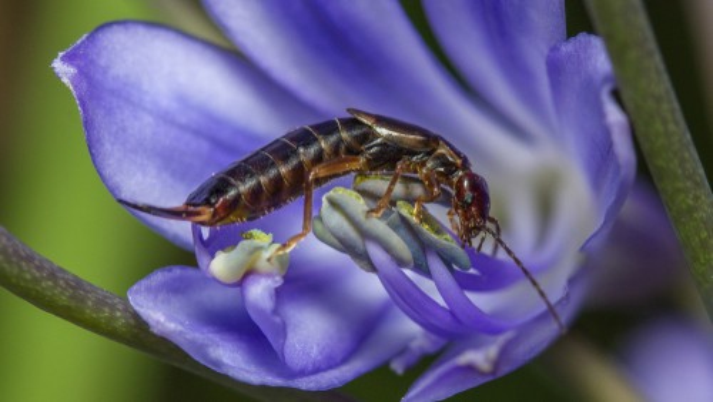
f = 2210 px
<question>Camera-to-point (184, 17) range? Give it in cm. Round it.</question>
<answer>That's 9 cm.</answer>
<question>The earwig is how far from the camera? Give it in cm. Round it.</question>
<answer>About 8 cm from the camera.</answer>
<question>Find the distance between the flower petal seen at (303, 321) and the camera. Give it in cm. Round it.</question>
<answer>8 cm from the camera.</answer>
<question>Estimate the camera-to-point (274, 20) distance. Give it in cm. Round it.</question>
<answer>Somewhere near 9 cm.</answer>
